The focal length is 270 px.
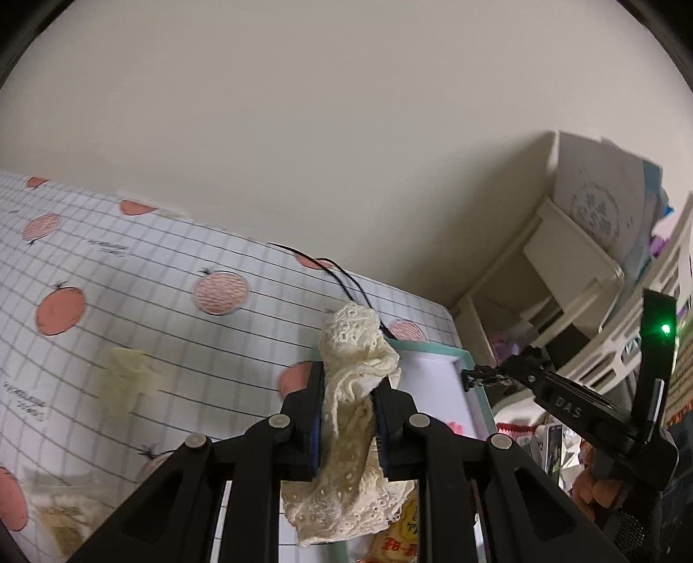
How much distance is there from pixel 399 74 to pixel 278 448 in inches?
16.52

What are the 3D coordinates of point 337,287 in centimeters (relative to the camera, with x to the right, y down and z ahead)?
(-1.2, 0.8, 38.4)

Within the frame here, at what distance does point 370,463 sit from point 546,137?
53.6cm

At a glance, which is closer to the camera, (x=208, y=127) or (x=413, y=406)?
(x=413, y=406)

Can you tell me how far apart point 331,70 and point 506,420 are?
1.874 feet

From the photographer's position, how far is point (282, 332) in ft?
0.949

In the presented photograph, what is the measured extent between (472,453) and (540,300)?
0.723 meters

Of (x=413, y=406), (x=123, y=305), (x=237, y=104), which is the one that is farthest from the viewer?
(x=237, y=104)

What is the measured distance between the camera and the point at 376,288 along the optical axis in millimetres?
423

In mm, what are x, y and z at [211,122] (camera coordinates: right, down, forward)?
(-198, -240, 319)

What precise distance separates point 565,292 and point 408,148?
334mm

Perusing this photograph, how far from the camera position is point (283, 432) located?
0.233 ft

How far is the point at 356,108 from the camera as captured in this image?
1.082 ft

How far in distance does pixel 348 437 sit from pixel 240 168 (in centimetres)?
40.4

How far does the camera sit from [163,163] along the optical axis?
34.2 centimetres

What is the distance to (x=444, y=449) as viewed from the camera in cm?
6.1

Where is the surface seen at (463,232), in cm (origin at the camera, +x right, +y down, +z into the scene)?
(21.9, -9.4, 47.1)

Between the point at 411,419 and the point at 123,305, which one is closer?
the point at 411,419

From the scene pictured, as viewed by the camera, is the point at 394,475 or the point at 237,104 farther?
the point at 237,104

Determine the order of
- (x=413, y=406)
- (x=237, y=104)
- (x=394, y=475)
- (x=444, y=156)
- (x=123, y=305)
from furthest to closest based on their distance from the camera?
(x=444, y=156), (x=237, y=104), (x=123, y=305), (x=413, y=406), (x=394, y=475)

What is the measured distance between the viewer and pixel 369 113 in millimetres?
335

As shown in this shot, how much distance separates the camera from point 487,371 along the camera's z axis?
23.0cm

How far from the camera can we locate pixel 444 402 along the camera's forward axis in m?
0.311
